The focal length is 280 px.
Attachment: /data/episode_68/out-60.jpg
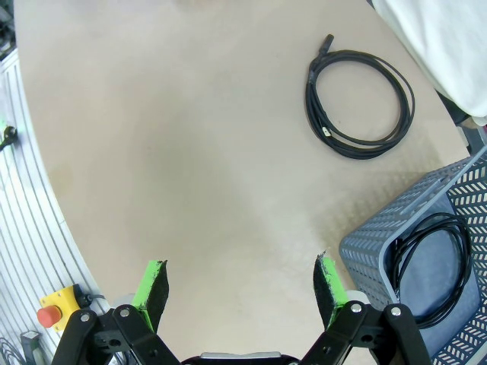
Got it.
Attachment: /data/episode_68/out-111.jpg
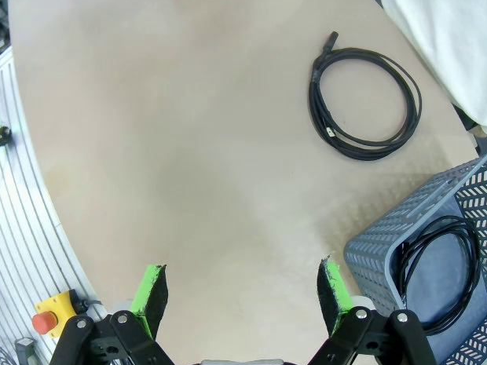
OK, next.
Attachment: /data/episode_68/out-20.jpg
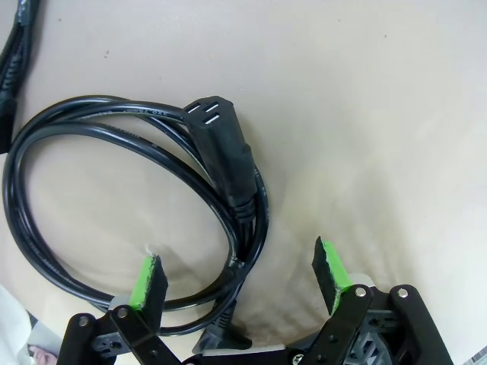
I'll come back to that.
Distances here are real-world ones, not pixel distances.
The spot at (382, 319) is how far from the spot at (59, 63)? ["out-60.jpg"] 50.7cm
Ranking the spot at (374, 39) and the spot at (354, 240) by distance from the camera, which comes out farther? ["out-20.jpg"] the spot at (354, 240)
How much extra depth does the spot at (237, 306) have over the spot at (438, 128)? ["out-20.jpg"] 4.6cm
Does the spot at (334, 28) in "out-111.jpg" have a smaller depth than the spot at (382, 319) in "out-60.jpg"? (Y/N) N
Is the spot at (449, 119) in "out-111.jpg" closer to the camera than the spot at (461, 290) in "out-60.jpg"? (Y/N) N
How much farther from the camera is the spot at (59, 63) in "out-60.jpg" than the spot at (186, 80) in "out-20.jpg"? 22.6cm
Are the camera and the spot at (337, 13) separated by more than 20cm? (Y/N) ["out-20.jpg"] N
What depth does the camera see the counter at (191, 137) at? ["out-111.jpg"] 34.3cm
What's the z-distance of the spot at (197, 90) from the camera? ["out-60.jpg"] 34.7cm
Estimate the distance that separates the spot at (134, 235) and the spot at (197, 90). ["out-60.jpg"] 20.6cm
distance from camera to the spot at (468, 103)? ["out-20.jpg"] 12.6cm
